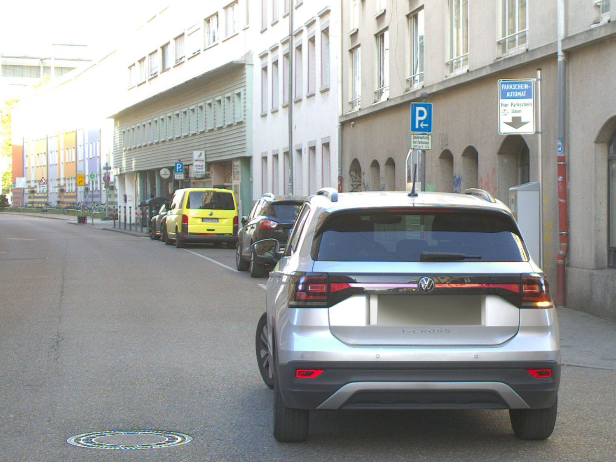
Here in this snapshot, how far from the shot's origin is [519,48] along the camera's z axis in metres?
21.8

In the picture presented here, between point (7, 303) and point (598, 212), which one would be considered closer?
point (598, 212)

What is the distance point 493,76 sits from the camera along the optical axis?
22.6 m

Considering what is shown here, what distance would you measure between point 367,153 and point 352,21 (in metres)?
3.77

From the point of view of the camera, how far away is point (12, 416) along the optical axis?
10.0 m

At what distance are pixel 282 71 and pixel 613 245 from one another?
102ft

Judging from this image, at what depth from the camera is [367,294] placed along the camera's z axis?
796 cm

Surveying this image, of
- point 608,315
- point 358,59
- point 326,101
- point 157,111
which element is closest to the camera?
point 608,315

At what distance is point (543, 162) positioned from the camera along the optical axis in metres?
20.1

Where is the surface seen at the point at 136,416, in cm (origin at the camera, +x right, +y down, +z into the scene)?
(-120, 129, 989)

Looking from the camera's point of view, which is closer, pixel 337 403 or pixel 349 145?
pixel 337 403

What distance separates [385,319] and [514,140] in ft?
47.1

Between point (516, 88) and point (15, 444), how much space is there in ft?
39.0

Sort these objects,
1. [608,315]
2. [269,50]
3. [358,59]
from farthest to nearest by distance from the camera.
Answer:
1. [269,50]
2. [358,59]
3. [608,315]

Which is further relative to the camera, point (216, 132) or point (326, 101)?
point (216, 132)

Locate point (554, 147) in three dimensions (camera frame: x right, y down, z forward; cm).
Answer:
(337, -113, 1925)

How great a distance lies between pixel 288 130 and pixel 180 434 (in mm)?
38429

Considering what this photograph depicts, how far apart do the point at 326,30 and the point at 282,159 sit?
28.1 ft

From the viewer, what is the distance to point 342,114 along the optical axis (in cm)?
3815

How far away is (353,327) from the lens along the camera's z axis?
7.99 metres

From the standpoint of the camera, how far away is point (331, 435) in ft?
28.6

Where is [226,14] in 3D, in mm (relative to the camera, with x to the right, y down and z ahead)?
(-3400, -8970, 58975)

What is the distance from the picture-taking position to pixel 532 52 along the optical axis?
21.2 meters
